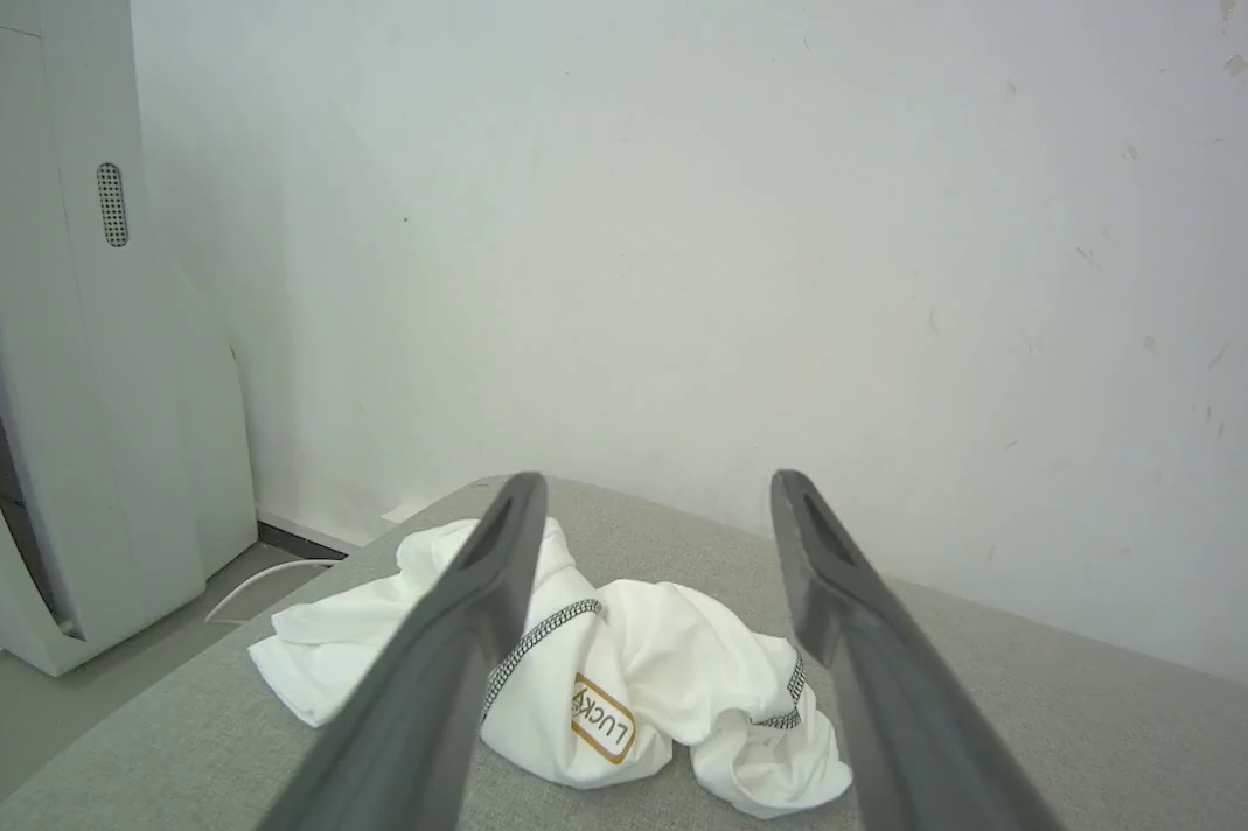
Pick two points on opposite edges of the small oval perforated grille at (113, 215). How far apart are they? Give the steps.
Actual size ≈ 9.1 cm
Edges: (106, 162), (118, 247)
Apparent size = √((118 - 106)² + (247 - 162)²) = 86 px
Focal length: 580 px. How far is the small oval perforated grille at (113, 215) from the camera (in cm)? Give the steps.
Depth = focal length × actual size / apparent size = 580 × 9.1 / 86 = 61.4 cm
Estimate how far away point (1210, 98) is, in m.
0.468
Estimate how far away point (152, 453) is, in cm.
72.5
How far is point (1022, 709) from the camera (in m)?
0.368
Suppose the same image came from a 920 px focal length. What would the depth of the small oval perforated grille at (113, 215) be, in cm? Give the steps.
Depth = focal length × actual size / apparent size = 920 × 9.1 / 86 = 97.3 cm
